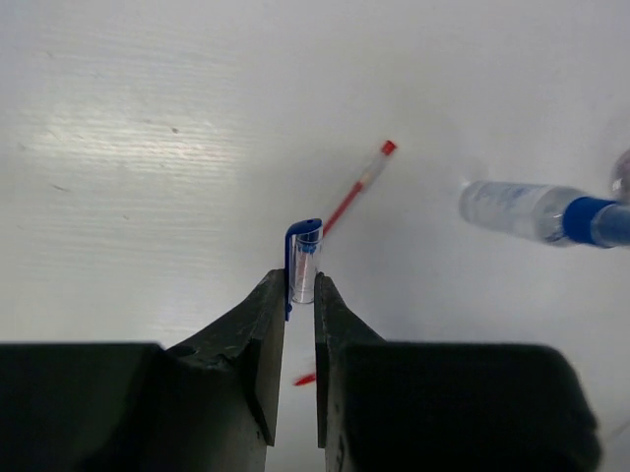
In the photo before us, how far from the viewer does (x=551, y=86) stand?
10.42 inches

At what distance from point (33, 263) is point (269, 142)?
0.538ft

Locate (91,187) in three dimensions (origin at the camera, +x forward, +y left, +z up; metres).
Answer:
(0.234, 0.137, 0.032)

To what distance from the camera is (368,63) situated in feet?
0.804

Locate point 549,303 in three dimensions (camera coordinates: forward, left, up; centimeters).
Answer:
(29.4, -18.0, -4.9)

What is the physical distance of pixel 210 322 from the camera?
259 mm

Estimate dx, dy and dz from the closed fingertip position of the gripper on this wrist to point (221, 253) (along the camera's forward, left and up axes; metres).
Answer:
(0.103, 0.054, 0.008)

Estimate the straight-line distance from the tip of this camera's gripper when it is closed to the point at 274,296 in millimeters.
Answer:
34

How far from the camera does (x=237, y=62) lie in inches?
9.21

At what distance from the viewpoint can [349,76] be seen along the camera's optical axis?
0.245 m

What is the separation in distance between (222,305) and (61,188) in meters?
0.122

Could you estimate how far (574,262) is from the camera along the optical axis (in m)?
0.291

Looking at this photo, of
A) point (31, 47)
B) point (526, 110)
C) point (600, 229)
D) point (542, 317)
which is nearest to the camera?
point (600, 229)

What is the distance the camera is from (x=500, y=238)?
27.9 centimetres

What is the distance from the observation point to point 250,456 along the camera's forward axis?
8.0 cm

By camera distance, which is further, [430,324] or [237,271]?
[430,324]

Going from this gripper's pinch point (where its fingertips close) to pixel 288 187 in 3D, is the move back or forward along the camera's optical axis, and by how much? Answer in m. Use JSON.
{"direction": "forward", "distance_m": 0.102}

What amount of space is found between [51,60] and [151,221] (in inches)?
4.18

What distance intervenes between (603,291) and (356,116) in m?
0.238

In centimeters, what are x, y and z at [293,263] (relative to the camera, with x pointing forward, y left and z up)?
(14.3, 0.8, -0.9)

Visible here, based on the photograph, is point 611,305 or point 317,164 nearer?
point 317,164

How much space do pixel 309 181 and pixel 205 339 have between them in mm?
181

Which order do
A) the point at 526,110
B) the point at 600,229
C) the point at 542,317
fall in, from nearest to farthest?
the point at 600,229, the point at 526,110, the point at 542,317

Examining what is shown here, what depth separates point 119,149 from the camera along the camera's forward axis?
0.233 meters

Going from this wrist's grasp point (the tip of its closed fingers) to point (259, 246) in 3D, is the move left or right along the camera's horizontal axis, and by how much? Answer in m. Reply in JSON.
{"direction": "left", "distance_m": 0.030}

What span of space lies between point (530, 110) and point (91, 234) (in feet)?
0.992

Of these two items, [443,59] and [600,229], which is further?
[443,59]
